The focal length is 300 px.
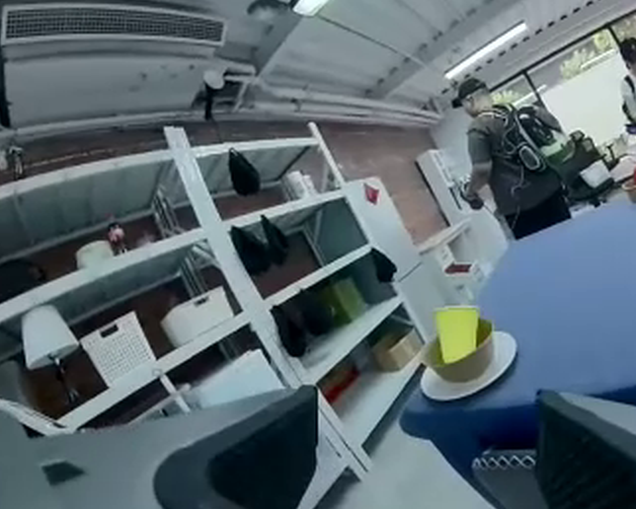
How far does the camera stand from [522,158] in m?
1.313

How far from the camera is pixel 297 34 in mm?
2030

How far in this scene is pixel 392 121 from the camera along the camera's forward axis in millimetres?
3969

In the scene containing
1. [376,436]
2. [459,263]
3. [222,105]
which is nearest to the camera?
[376,436]

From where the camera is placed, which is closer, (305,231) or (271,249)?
(271,249)

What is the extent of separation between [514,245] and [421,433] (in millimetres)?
773

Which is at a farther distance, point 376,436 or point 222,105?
point 222,105

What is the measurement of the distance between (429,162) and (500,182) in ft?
9.343

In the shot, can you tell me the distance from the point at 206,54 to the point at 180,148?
3.074 feet

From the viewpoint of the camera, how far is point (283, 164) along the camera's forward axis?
7.463ft

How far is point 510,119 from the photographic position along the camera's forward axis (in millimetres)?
1332

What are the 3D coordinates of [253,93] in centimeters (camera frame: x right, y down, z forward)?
(-59.7, -132.6, 242.0)

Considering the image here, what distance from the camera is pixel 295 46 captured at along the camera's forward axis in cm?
244.2

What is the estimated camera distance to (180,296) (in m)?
1.883

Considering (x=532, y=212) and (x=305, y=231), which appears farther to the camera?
(x=305, y=231)

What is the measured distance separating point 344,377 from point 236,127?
2263mm

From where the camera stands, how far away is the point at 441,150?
433.3 centimetres

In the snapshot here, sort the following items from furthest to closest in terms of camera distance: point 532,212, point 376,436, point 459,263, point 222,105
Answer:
point 459,263 → point 222,105 → point 376,436 → point 532,212

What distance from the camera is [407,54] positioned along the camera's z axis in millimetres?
2861

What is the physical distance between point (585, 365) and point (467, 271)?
2.685m

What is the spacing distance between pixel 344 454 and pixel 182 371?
39.34 inches

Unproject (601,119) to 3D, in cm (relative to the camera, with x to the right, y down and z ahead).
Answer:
(419.0, -217.9, 294.7)

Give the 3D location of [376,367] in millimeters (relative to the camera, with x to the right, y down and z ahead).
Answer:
(400, 852, 2133)
